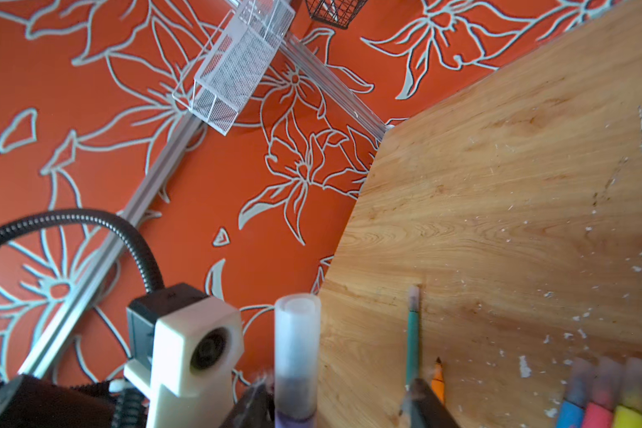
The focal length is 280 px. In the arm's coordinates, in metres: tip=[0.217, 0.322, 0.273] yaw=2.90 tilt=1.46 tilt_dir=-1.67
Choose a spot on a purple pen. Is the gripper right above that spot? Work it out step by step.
Purple pen: at (295, 308)
Spot straight below the gripper: (335, 393)
Gap right in the picture ~ 0.012 m (measured in the arm's xy plane; from this camera angle, the point appears left of the landing spot)
Gap up in the picture ~ 0.012 m
Picture right, in the arm's axes = (cos(yaw), sin(yaw)) = (cos(2.90), sin(2.90)) = (-0.971, 0.239)
Picture up, in the arm's axes = (-sin(yaw), cos(yaw)) = (-0.239, -0.971)
Move = gap right * picture right + gap up * picture up = 0.012 * (-0.971, 0.239) + 0.012 * (-0.239, -0.971) = (-0.015, -0.009) m
Target = tip + move = (0.217, 0.322) + (-0.015, -0.009) = (0.202, 0.313) m
Distance to move = sqrt((-0.015)**2 + (-0.009)**2) = 0.017 m
Lined up (within 0.02 m)? 0.017 < 0.02, so yes
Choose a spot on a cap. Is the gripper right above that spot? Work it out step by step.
Cap: at (606, 386)
Spot straight below the gripper: (335, 393)
Gap right in the picture ~ 0.034 m
Gap up in the picture ~ 0.060 m
Picture right, in the arm's axes = (cos(yaw), sin(yaw)) = (cos(2.90), sin(2.90)) = (-0.971, 0.239)
Picture up, in the arm's axes = (-sin(yaw), cos(yaw)) = (-0.239, -0.971)
Move = gap right * picture right + gap up * picture up = 0.034 * (-0.971, 0.239) + 0.060 * (-0.239, -0.971) = (-0.047, -0.050) m
Target = tip + move = (0.217, 0.322) + (-0.047, -0.050) = (0.170, 0.272) m
Distance to move = sqrt((-0.047)**2 + (-0.050)**2) = 0.069 m
Lined up (within 0.02 m)? 0.069 >= 0.02, so no
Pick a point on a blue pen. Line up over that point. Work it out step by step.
Blue pen: at (578, 389)
Spot straight below the gripper: (335, 393)
Gap right in the picture ~ 0.015 m
Gap up in the picture ~ 0.063 m
Picture right, in the arm's axes = (cos(yaw), sin(yaw)) = (cos(2.90), sin(2.90)) = (-0.971, 0.239)
Picture up, in the arm's axes = (-sin(yaw), cos(yaw)) = (-0.239, -0.971)
Move = gap right * picture right + gap up * picture up = 0.015 * (-0.971, 0.239) + 0.063 * (-0.239, -0.971) = (-0.030, -0.058) m
Target = tip + move = (0.217, 0.322) + (-0.030, -0.058) = (0.187, 0.264) m
Distance to move = sqrt((-0.030)**2 + (-0.058)**2) = 0.065 m
Lined up before the move (within 0.02 m)? 0.065 >= 0.02, so no
